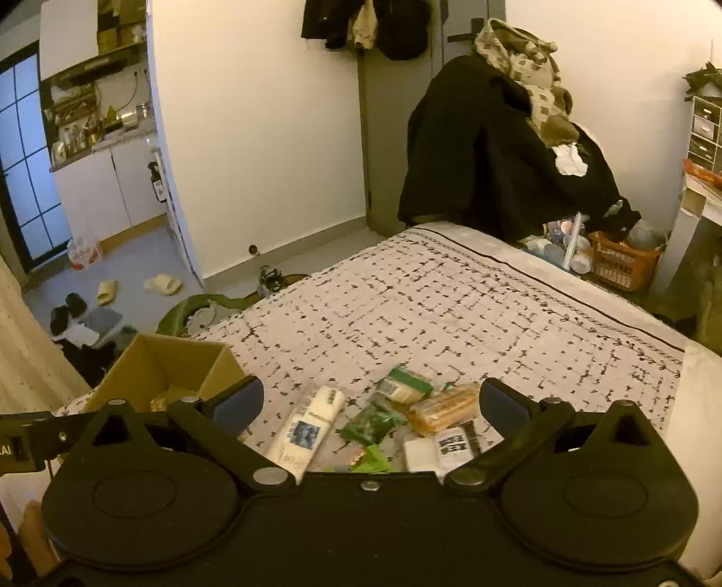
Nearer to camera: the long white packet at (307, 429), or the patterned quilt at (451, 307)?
long white packet

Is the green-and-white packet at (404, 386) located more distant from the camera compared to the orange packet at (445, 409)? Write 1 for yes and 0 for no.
1

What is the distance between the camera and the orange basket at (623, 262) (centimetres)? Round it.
48

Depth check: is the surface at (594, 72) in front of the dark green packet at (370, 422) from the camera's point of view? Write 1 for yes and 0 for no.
0

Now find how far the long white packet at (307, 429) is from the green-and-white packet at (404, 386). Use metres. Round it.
0.12

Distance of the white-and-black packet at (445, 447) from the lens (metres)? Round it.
0.29

